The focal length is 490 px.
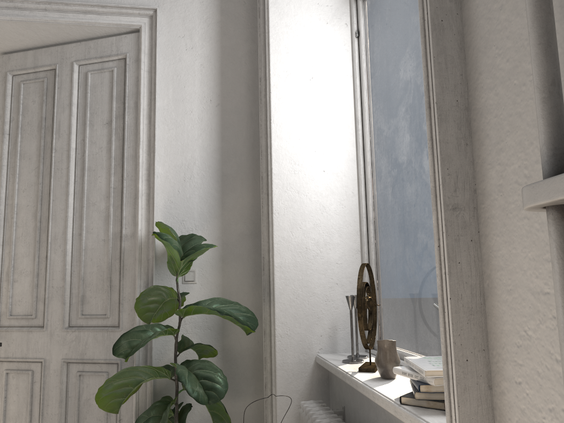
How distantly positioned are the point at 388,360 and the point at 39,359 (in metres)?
2.07

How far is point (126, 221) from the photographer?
2.77m

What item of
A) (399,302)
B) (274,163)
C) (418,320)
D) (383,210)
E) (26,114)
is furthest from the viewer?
(26,114)

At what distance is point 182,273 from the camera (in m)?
2.39

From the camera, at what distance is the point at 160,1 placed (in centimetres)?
295

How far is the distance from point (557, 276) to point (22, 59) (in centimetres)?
345

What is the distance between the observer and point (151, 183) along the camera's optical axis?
109 inches

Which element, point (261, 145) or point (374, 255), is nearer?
point (374, 255)

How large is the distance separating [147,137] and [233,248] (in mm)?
808

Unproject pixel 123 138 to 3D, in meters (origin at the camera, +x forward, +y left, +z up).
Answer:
(2.87, 0.93, 0.45)

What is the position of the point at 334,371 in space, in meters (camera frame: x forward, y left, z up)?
(2.06, -0.22, -0.66)

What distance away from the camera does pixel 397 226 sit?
7.14ft

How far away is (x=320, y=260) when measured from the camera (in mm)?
2492

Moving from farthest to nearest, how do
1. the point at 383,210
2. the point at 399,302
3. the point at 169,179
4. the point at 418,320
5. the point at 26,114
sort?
the point at 26,114 > the point at 169,179 > the point at 383,210 > the point at 399,302 > the point at 418,320

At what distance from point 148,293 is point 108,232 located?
1.76ft

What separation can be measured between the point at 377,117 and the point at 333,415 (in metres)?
1.41

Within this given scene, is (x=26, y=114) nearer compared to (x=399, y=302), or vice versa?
(x=399, y=302)

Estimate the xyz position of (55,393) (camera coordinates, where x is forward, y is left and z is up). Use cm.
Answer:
(274, 127, -100)

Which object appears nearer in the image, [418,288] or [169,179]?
[418,288]

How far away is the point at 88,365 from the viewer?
107 inches

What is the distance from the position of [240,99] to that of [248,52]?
0.31 m

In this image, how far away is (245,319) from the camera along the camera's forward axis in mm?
2332

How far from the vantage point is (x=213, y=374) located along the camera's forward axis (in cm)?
216
